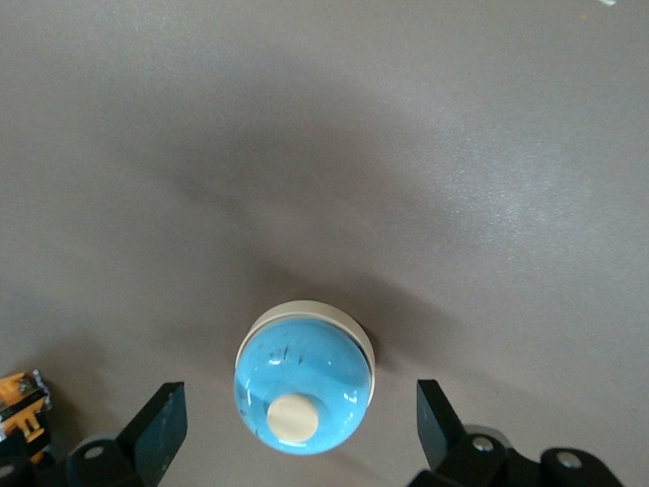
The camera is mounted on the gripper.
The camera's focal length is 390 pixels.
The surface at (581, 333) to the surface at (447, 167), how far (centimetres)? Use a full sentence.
The vector from the surface at (581, 333) to the surface at (447, 167) has a length of 9.3 centimetres.
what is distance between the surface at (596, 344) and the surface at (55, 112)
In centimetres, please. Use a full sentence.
The distance from the surface at (596, 344) to the surface at (55, 112) is 26.3 centimetres.
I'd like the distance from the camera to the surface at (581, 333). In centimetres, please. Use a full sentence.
Looking through the camera, the surface at (581, 333) is about 16.9 centimetres away.
